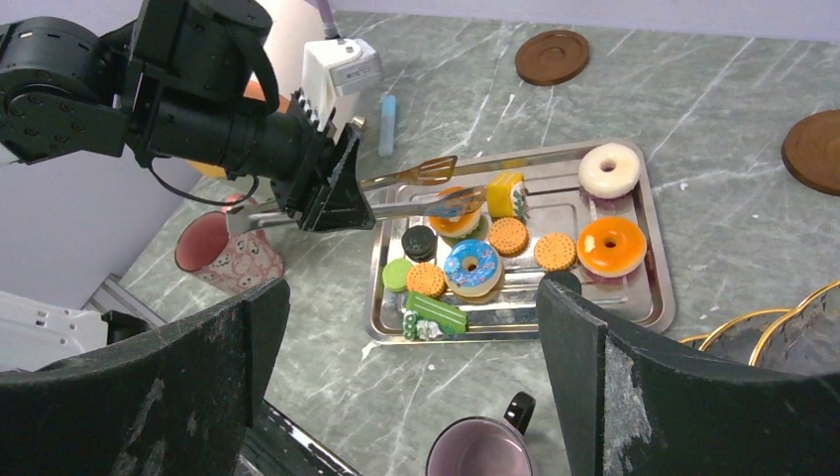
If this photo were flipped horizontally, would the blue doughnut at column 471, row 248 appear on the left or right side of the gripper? left
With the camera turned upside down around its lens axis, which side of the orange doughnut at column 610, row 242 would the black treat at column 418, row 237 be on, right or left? right
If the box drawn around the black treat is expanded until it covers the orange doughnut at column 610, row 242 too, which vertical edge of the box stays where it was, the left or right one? left
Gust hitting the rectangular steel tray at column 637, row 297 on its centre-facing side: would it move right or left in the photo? right
